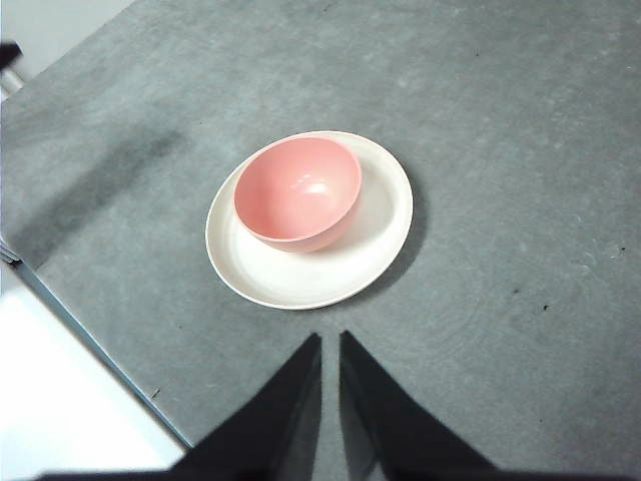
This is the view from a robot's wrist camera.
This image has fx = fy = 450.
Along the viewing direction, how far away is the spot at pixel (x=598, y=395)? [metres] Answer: 0.321 metres
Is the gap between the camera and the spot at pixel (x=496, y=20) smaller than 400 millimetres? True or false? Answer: false
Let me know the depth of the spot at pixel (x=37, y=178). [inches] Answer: 22.7 inches
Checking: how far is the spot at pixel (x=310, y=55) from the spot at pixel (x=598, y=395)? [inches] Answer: 19.3 inches
